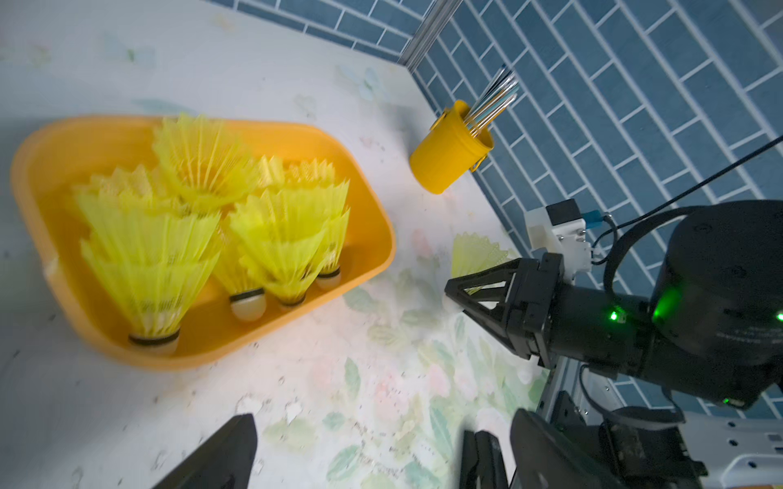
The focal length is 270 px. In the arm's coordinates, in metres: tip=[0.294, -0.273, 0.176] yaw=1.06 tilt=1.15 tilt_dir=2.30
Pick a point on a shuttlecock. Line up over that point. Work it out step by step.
Shuttlecock: pixel (208, 165)
Where the gripper would land: (255, 436)
Gap right in the picture ≈ -0.090 m
Gap up in the picture ≈ 0.164 m
Picture right, in the arm's axes = (cos(yaw), sin(yaw)) = (cos(1.06), sin(1.06)) = (0.489, 0.872)
Picture up, in the arm's axes = (-sin(yaw), cos(yaw)) = (-0.872, 0.489)
Move = gap right × picture right + gap up × picture up = -0.090 × (0.489, 0.872) + 0.164 × (-0.872, 0.489) = (-0.187, 0.002) m
New position = tip + move = (0.294, -0.273) + (-0.187, 0.002) = (0.107, -0.271) m
Distance to move = √((-0.187)² + 0.002²) = 0.187 m
Already lined up (within 0.02 m)? 0.187 ≥ 0.02, so no
